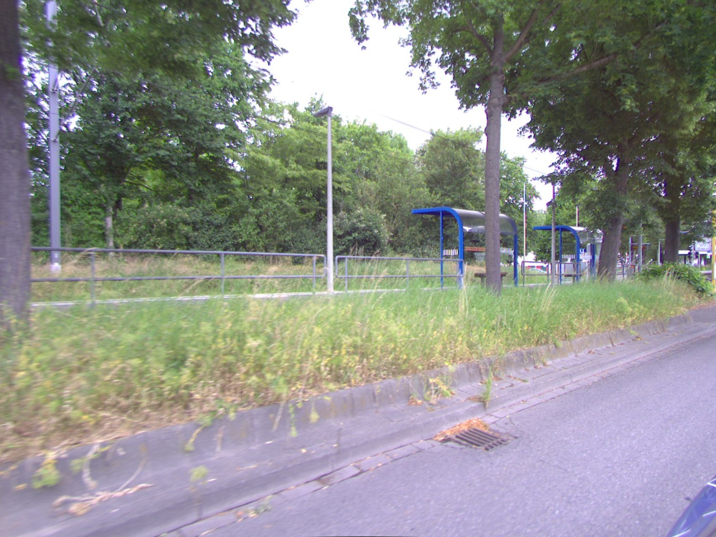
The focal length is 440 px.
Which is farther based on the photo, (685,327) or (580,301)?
(685,327)

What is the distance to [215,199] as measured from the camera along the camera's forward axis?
71.2ft

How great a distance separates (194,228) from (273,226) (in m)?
3.83

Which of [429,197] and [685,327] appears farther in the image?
[429,197]

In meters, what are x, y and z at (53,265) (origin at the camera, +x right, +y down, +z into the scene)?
(-11.14, -0.12, 16.39)

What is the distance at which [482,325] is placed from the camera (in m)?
5.96

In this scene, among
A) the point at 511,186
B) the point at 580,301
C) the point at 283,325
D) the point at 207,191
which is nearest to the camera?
the point at 283,325

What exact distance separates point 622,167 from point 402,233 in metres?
16.6

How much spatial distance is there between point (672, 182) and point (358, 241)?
1527cm

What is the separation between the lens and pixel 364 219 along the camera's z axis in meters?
25.6

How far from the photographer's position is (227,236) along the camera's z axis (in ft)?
72.0

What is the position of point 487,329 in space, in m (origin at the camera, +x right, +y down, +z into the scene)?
(1.76, 0.80, 6.02)

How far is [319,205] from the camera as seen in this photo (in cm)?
2831

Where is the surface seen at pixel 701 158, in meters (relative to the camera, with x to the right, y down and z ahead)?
(12.66, -3.91, 16.14)

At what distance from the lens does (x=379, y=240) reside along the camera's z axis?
27006mm

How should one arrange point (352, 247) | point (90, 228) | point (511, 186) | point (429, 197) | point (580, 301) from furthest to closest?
point (511, 186) > point (429, 197) > point (352, 247) > point (90, 228) > point (580, 301)

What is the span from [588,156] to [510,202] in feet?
100

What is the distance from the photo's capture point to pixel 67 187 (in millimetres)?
17658

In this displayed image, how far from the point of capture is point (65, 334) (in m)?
3.79

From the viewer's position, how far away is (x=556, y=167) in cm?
1273

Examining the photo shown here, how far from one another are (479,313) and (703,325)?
799 centimetres

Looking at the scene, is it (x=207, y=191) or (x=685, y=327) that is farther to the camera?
(x=207, y=191)

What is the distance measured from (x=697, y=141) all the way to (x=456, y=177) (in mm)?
17764
